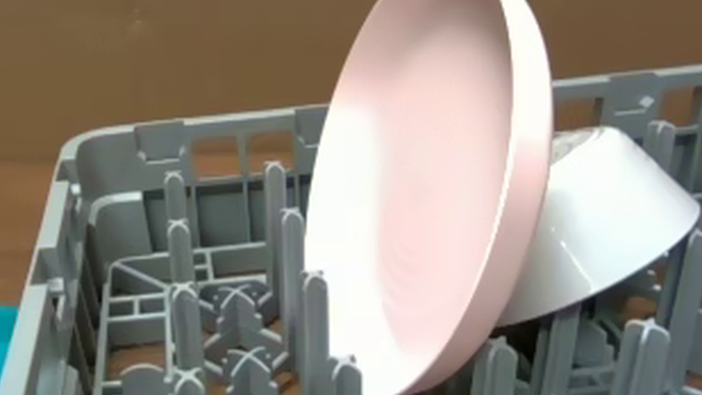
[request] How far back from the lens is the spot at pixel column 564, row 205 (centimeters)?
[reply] roughly 31.6 cm
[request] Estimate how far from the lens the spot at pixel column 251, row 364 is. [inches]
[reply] roughly 13.4 in
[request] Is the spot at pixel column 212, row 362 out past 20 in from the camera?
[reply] nope
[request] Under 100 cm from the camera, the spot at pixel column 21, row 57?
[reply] yep
